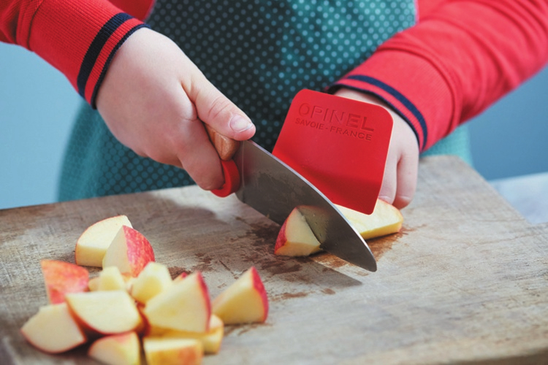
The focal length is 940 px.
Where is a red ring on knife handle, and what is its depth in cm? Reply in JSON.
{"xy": [229, 179], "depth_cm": 55.9}
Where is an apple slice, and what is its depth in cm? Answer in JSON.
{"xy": [105, 312], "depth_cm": 44.3}
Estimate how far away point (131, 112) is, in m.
0.563
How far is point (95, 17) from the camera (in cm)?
55.3
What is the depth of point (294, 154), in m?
0.543
